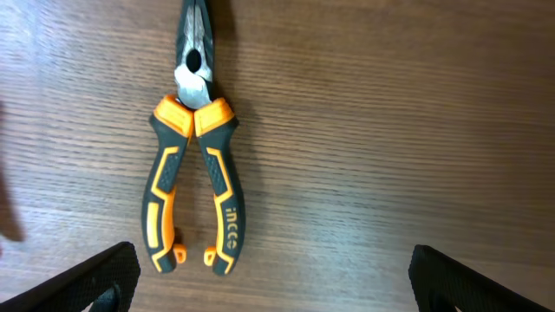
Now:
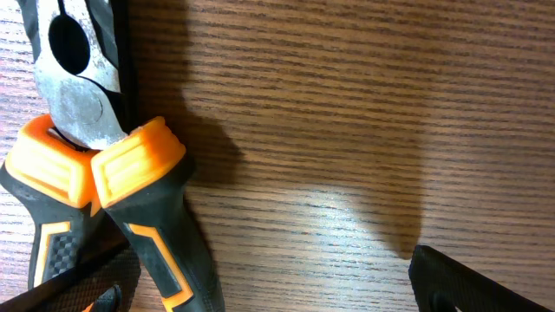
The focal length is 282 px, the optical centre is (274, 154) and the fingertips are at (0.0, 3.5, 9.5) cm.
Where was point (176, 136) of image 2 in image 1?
[230, 108]
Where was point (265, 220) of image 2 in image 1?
[273, 160]
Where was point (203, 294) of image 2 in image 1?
[237, 196]
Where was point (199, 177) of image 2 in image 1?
[238, 132]
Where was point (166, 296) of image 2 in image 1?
[218, 194]
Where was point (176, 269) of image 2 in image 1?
[226, 176]
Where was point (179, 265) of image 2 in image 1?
[228, 174]
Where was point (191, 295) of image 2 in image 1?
[232, 194]
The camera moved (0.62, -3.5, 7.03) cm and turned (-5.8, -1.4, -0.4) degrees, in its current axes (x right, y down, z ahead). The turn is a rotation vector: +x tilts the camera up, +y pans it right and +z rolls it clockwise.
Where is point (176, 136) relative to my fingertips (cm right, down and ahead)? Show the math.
In image 1: (230, 108)
Lens distortion: small
Without the rotation = (230, 108) rotated by (5.8, 1.4, 0.4) degrees = (237, 78)
Shift in x = 237 - 176 = 61 px
Pixels from centre = 237 - 274 = -37 px
Depth = (focal length * move right - pixels from centre * move ahead) / shift = (282 * 0.62 - (-37) * 7.03) / 61 = (174.84 - (-260.11)) / 61 = 434.95 / 61 = 7.1 cm
Right of the camera = (x - centre x) * depth / focal length = (176 - 274) * 7.1 / 282 = -2.5 cm
Down from the camera = (y - centre y) * depth / focal length = (136 - 154) * 7.1 / 282 = -0.5 cm
Offset = (right, down, depth) - fingertips = (-2.5, -0.5, 7.1) - (0.0, 3.5, 9.5) = (-2.5, -4.0, -2.4) cm
Between the fingers? no
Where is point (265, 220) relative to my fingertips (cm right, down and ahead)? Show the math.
In image 1: (273, 160)
Lens distortion: small
Without the rotation = (273, 160) rotated by (5.8, 1.4, 0.4) degrees = (280, 131)
Shift in y = 131 - 220 = -89 px
Pixels from centre = 131 - 154 = -23 px
Depth = (focal length * move down - pixels from centre * move ahead) / shift = (282 * (-3.5) - (-23) * 7.03) / (-89) = (-987 - (-161.69)) / (-89) = -825.31 / (-89) = 9.3 cm
Right of the camera = (x - centre x) * depth / focal length = (265 - 274) * 9.3 / 282 = -0.3 cm
Down from the camera = (y - centre y) * depth / focal length = (220 - 154) * 9.3 / 282 = 2.2 cm
Offset = (right, down, depth) - fingertips = (-0.3, 2.2, 9.3) - (0.0, 3.5, 9.5) = (-0.3, -1.3, -0.2) cm
Between the fingers? maybe
